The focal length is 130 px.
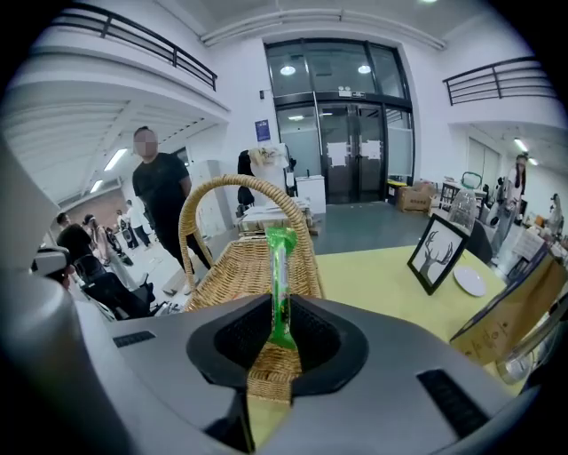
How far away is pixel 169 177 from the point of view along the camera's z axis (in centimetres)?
85.1

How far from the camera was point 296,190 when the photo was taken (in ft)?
9.02

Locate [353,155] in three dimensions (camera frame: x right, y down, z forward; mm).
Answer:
(1659, -1689, 2683)

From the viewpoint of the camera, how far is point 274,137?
8.128 feet

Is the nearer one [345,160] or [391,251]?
[391,251]

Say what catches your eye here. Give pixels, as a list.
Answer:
- slim green stick packet (281, 285)
- brown paper bag (515, 310)
- small white dish (468, 282)

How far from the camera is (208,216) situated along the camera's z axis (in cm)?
305.7

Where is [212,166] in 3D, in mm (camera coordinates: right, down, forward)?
(-1545, -1381, 2641)

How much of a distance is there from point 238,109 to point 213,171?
1460 mm

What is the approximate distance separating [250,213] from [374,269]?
2.22m

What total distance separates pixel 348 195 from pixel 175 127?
453.3 cm

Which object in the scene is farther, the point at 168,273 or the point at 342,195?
the point at 342,195

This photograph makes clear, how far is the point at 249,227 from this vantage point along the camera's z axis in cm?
222.3

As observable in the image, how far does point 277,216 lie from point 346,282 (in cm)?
181.0

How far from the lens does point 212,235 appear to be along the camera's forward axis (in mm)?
3193

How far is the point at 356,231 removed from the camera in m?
2.05

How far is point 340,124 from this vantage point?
242.5 centimetres

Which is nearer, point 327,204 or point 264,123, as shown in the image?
point 264,123
